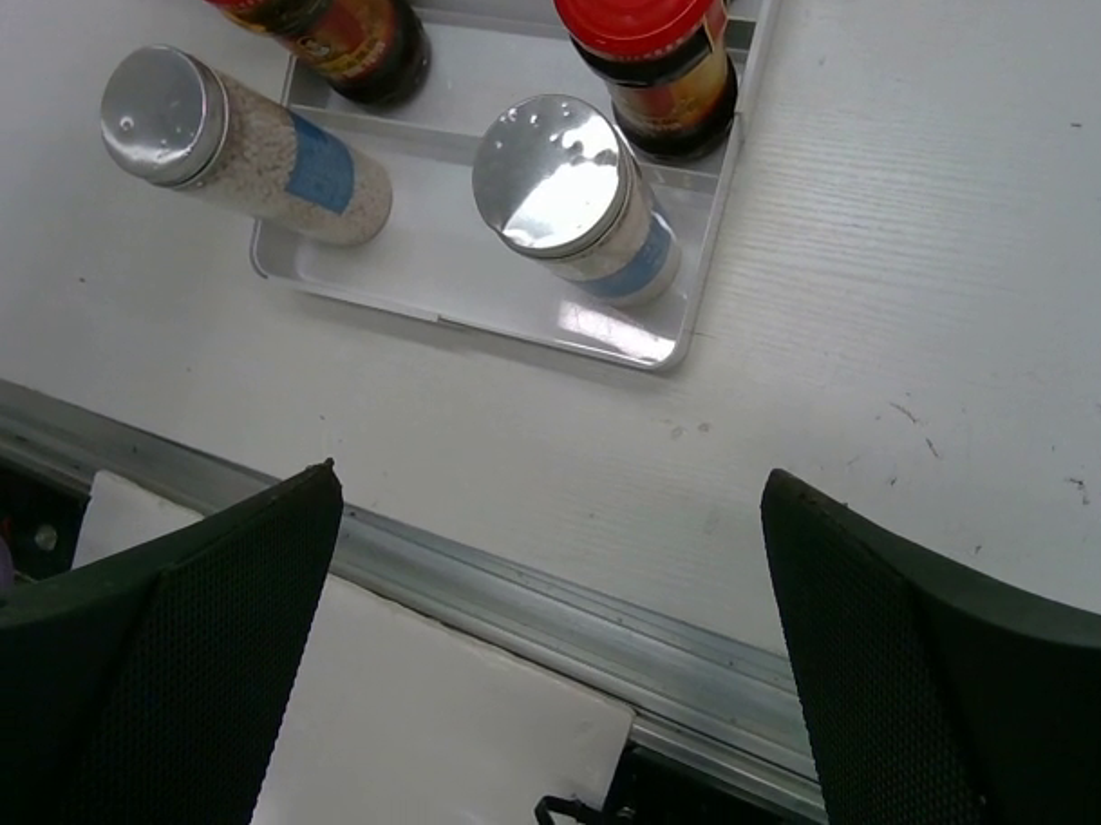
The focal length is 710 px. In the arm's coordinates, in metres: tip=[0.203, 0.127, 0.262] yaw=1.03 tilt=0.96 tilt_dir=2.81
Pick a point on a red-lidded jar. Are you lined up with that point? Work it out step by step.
Red-lidded jar: at (644, 20)
Spot straight below the gripper: (697, 448)
Gap right in the image ≈ -0.002 m
Gap up in the image ≈ 0.162 m
Image right, in the arm's axes = (cos(yaw), sin(yaw)) = (cos(1.03), sin(1.03)) = (0.515, 0.857)
Image up, in the arm's axes = (-sin(yaw), cos(yaw)) = (-0.857, 0.515)
Move = gap right × image right + gap up × image up = -0.002 × (0.515, 0.857) + 0.162 × (-0.857, 0.515) = (-0.140, 0.082) m
Target = tip + move = (0.203, 0.127) + (-0.140, 0.082) = (0.063, 0.209) m
Distance to move = √((-0.140)² + 0.082²) = 0.162 m
Lined up (within 0.02 m)? 0.162 ≥ 0.02, so no
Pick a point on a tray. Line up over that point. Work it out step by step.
Tray: at (436, 265)
Spot straight below the gripper: (697, 448)
Gap right in the image ≈ -0.157 m
Gap up in the image ≈ 0.110 m
Image right, in the arm's axes = (cos(yaw), sin(yaw)) = (cos(1.03), sin(1.03)) = (0.515, 0.857)
Image up, in the arm's axes = (-sin(yaw), cos(yaw)) = (-0.857, 0.515)
Move = gap right × image right + gap up × image up = -0.157 × (0.515, 0.857) + 0.110 × (-0.857, 0.515) = (-0.175, -0.078) m
Target = tip + move = (0.203, 0.127) + (-0.175, -0.078) = (0.028, 0.049) m
Distance to move = √((-0.175)² + (-0.078)²) = 0.192 m
Already lined up (within 0.02 m)? 0.192 ≥ 0.02, so no
